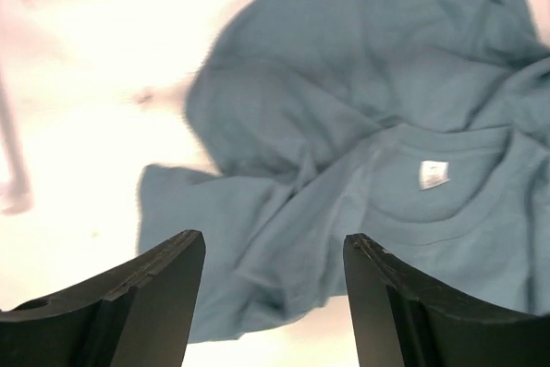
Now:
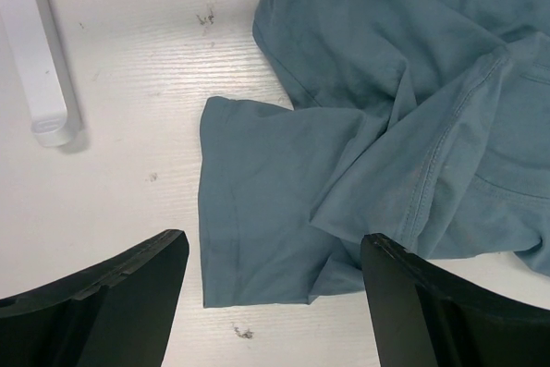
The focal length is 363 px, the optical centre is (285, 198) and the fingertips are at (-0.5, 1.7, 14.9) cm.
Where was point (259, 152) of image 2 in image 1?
[190, 212]
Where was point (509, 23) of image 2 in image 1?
[384, 112]
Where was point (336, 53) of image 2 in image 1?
[252, 133]
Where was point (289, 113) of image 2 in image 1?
[215, 180]
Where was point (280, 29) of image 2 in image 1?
[207, 114]
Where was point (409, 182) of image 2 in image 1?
[310, 239]
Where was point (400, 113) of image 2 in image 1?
[304, 181]
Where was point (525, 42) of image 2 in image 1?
[391, 131]
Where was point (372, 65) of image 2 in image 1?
[281, 142]
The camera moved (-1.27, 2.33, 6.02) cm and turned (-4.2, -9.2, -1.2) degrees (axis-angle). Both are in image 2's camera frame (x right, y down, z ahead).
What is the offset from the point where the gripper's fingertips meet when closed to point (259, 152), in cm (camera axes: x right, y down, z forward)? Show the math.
In image 1: (190, 212)
Lens distortion: small
Corrected for the turn = (190, 212) rotated by (4.2, 9.2, 1.2) degrees = (250, 184)
Disparity in y = 184 - 152 = 32 px
Pixels from centre = 184 - 198 = -14 px
Depth = (focal length * move down - pixels from centre * move ahead) / disparity = (363 * 2.33 - (-14) * 6.02) / 32 = (845.79 - (-84.28)) / 32 = 930.07 / 32 = 29.1 cm
Right of the camera = (x - centre x) * depth / focal length = (259 - 285) * 29.1 / 363 = -2.1 cm
Down from the camera = (y - centre y) * depth / focal length = (152 - 198) * 29.1 / 363 = -3.7 cm
Offset = (right, down, depth) - fingertips = (-2.1, -3.7, 29.1) - (-0.5, 1.7, 14.9) = (-1.6, -5.4, 14.2) cm
Is that point where the fingertips would close? no
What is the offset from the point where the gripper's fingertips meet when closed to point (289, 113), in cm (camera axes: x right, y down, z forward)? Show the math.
In image 1: (215, 180)
Lens distortion: small
Corrected for the turn = (215, 180) rotated by (4.2, 9.2, 1.2) degrees = (275, 153)
Disparity in y = 153 - 113 = 40 px
Pixels from centre = 153 - 198 = -45 px
Depth = (focal length * move down - pixels from centre * move ahead) / disparity = (363 * 2.33 - (-45) * 6.02) / 40 = (845.79 - (-270.9)) / 40 = 1116.69 / 40 = 27.9 cm
Right of the camera = (x - centre x) * depth / focal length = (289 - 285) * 27.9 / 363 = 0.3 cm
Down from the camera = (y - centre y) * depth / focal length = (113 - 198) * 27.9 / 363 = -6.5 cm
Offset = (right, down, depth) - fingertips = (0.3, -6.5, 27.9) - (-0.5, 1.7, 14.9) = (0.8, -8.2, 13.0) cm
Is that point where the fingertips would close? no
